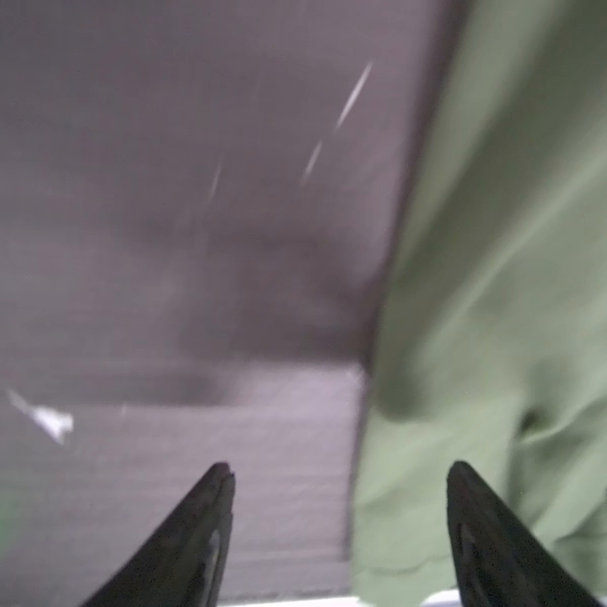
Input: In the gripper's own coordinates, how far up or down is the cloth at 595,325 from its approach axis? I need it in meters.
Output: up 0.034 m
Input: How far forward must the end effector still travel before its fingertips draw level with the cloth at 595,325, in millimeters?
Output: about 25 mm
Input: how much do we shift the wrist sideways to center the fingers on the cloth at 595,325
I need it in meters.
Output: right 0.081 m
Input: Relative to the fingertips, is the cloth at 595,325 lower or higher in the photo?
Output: higher
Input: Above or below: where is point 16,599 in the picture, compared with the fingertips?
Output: below
